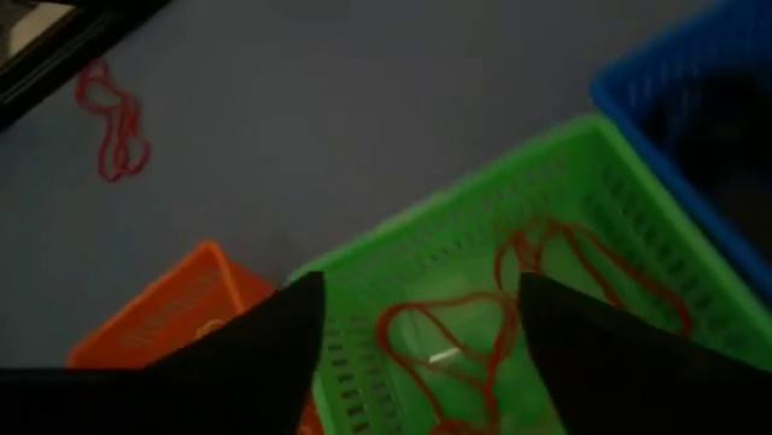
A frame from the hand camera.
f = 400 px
Prompt: Swinging the camera right or left would put the orange basket at (208,290) closer to the centre of view. Which is it?
Response: left

Prompt: To centre the blue basket at (719,42) in a zoomed-in view, which direction should the view window pan, right or left?
Response: right

Prompt: With the gripper at the image centre, which of its sides is more likely to bump the orange basket at (208,290), right or left?
Response: left

